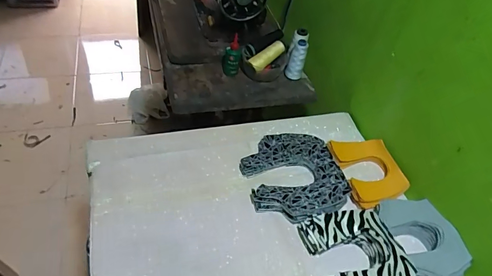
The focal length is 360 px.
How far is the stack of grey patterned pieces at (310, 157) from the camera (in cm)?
72.5
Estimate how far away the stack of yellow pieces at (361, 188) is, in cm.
74.8
